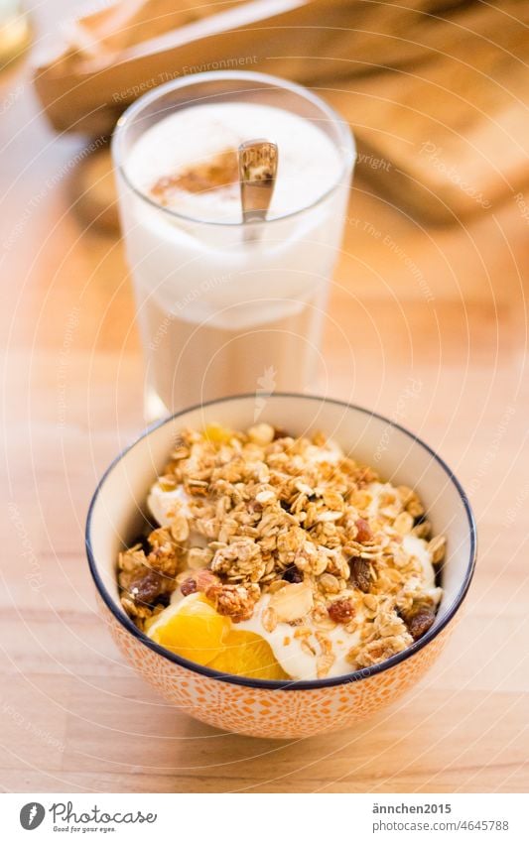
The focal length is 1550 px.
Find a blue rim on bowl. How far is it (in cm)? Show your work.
Position in the image: (261, 680)
Edge pixels: (91, 570), (472, 567)
Size in the image = sqrt((472 - 91)^2 + (570 - 567)^2) = 381 px
True size ≈ 12.0 cm
Distance from the camera = focal length * true size / size in the image = 1550 * 12.0 / 381 = 48.8 cm
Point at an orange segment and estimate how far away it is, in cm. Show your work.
Position in the image: (247, 658)
Edge pixels: (222, 650), (288, 675)
Size in the image = sqrt((288 - 222)^2 + (675 - 650)^2) = 71 px
True size ≈ 2.3 cm
Distance from the camera = focal length * true size / size in the image = 1550 * 2.3 / 71 = 50.2 cm
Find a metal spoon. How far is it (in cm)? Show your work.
Position in the image: (256, 180)
Edge pixels: (252, 239), (260, 140)
Size in the image = sqrt((260 - 252)^2 + (239 - 140)^2) = 99 px
True size ≈ 3.7 cm
Distance from the camera = focal length * true size / size in the image = 1550 * 3.7 / 99 = 57.9 cm
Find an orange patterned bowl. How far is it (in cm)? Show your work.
Position in the image: (268, 694)
Edge pixels: (107, 623), (467, 510)
Size in the image = sqrt((467 - 107)^2 + (623 - 510)^2) = 377 px
True size ≈ 12.7 cm
Distance from the camera = focal length * true size / size in the image = 1550 * 12.7 / 377 = 52.2 cm
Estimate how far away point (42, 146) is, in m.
0.732
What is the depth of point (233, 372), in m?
0.631
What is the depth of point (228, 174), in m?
0.605
